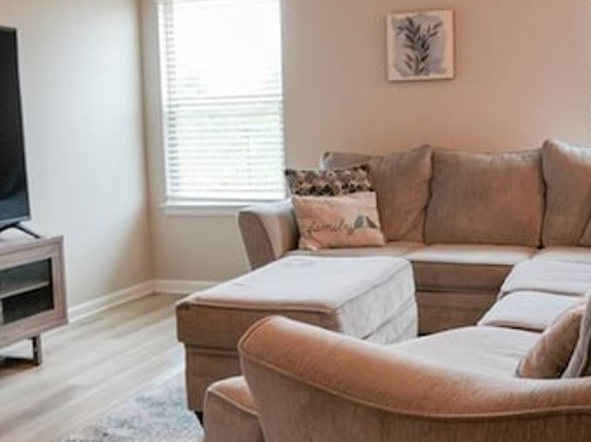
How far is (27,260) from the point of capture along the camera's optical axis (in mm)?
3646

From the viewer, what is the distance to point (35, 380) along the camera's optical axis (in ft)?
11.7

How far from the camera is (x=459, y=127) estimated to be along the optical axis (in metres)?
4.69

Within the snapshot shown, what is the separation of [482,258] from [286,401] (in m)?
2.52

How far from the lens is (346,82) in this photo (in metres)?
4.91

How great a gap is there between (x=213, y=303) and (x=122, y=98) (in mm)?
2813

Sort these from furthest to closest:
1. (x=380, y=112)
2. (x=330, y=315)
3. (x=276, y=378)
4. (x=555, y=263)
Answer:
(x=380, y=112) → (x=555, y=263) → (x=330, y=315) → (x=276, y=378)

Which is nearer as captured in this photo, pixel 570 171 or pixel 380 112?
pixel 570 171

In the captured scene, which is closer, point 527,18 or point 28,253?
point 28,253

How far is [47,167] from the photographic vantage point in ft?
14.6

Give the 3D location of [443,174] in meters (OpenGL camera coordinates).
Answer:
(0.83, 0.26, -4.34)

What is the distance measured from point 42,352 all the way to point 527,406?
3.38 m

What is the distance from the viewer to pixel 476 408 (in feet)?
3.62

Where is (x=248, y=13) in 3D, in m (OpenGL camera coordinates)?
(-0.31, 1.36, -5.11)

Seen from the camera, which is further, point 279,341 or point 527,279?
point 527,279

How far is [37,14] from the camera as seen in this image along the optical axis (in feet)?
14.3

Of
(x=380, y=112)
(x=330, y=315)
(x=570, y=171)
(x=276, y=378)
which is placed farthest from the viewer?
(x=380, y=112)

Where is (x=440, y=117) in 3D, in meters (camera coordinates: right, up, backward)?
(0.88, 0.63, -4.73)

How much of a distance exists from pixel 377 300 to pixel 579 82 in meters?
2.20

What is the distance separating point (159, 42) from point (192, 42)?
23 cm

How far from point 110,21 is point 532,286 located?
3324 mm

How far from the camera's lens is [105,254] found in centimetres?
501

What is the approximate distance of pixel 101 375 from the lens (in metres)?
3.63
